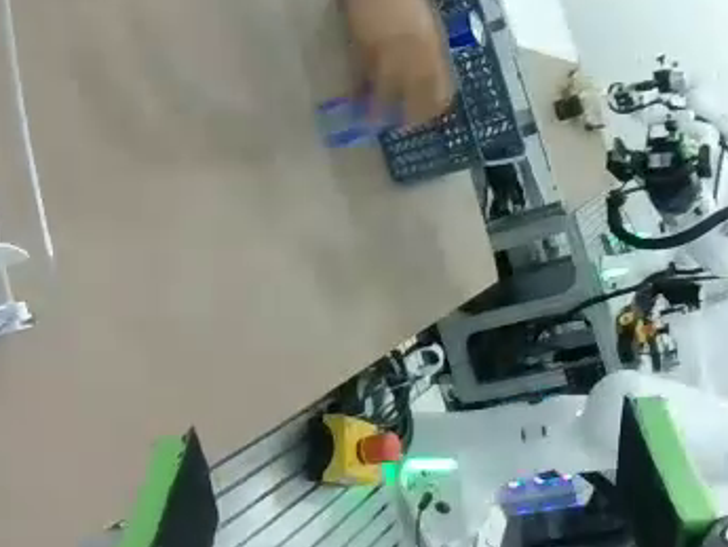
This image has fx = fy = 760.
The picture puts the spot at (x=697, y=368) at a depth of 2.62 metres.
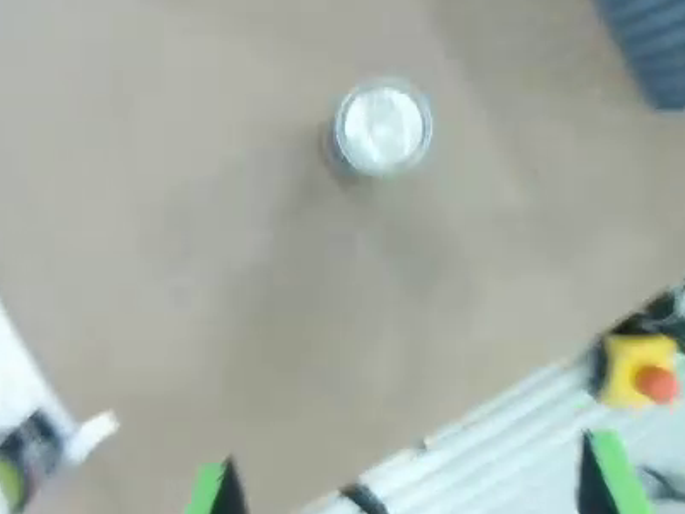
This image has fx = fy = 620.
The picture puts the spot at (x=187, y=239) at a depth of 0.46 metres.
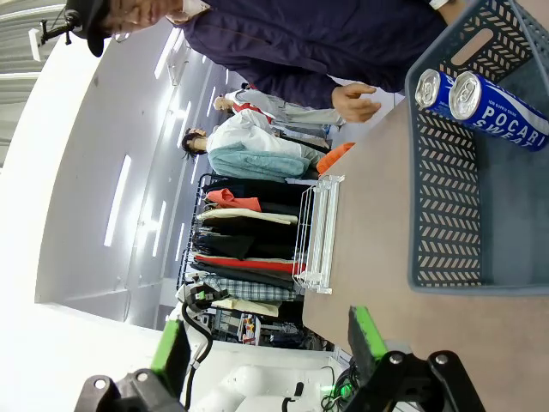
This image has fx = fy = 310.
The picture puts the spot at (x=389, y=369) at a depth of 0.09 metres.
